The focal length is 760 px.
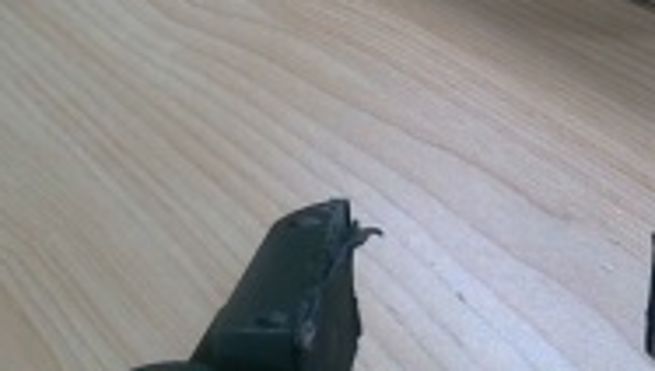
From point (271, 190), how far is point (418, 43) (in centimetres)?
6.6

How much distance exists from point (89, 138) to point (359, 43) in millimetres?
94

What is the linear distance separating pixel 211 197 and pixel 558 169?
4.02 inches

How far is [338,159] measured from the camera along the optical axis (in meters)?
0.226

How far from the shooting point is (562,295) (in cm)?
17.9

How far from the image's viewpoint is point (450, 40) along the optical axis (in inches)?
9.40

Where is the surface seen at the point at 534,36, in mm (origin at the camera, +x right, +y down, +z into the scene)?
(63, -46, 228)

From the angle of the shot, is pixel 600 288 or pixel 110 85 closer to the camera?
pixel 600 288

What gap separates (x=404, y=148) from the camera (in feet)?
0.723

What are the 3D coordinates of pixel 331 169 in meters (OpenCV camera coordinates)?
(0.002, -0.004, 0.225)

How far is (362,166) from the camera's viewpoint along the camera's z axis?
22.2cm

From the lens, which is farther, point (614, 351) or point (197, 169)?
point (197, 169)

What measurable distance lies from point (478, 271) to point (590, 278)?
0.093 ft

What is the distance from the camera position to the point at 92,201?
0.817 ft

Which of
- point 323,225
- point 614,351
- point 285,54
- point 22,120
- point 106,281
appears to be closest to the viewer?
point 323,225

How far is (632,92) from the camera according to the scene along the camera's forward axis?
20.5cm

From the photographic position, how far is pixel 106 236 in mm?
239

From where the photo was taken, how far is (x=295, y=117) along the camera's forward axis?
0.242 meters

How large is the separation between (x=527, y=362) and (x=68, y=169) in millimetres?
163

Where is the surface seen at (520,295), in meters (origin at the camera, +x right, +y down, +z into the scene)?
(0.048, 0.027, 0.183)

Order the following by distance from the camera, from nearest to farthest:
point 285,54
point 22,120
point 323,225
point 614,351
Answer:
point 323,225 < point 614,351 < point 285,54 < point 22,120

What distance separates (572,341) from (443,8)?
123mm

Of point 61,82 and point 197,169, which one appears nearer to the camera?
point 197,169
